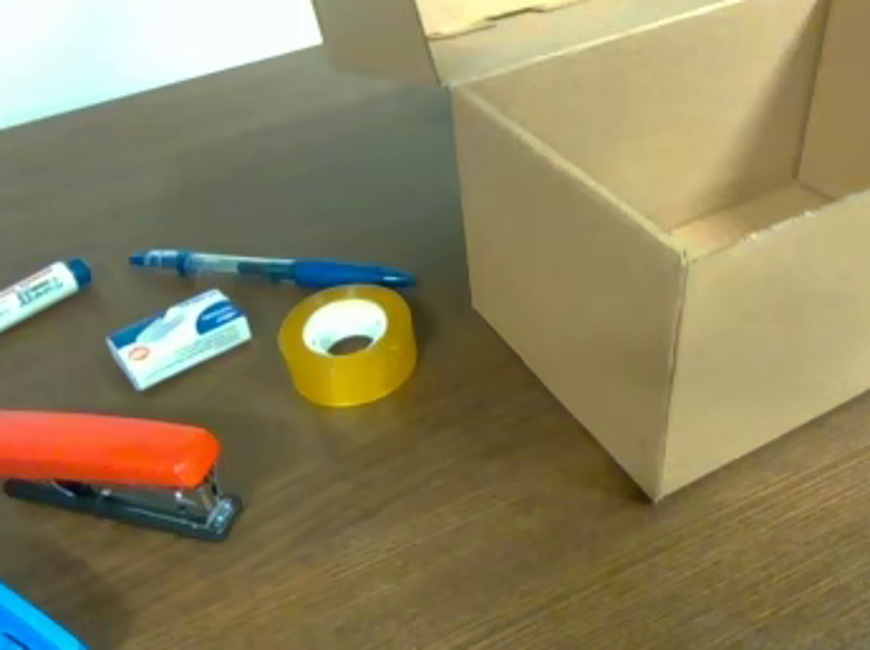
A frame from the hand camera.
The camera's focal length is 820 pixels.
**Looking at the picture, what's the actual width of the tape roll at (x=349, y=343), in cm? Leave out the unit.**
5.0

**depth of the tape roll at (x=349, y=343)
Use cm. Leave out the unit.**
33.0

